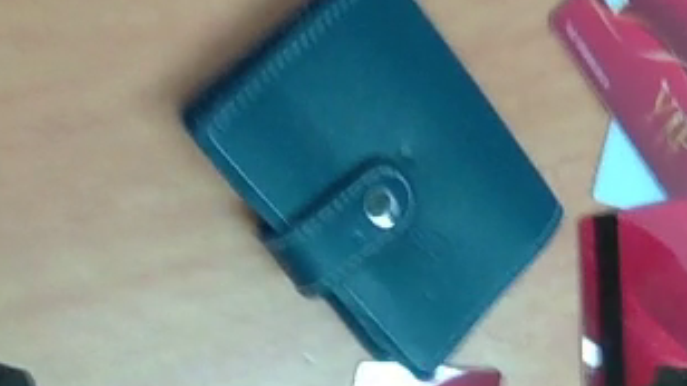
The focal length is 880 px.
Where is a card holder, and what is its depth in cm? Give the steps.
Location: (398, 201)
Edge pixels: (274, 33), (483, 312)
Apparent span = sqrt((483 - 274)^2 + (312 - 33)^2) = 349 px
Actual span: about 10.5 cm
Distance from the camera = focal length * actual span / apparent span = 880 * 10.5 / 349 = 26.5 cm
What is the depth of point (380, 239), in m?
0.248
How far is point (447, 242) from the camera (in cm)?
25.8
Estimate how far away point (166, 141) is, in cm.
24.2
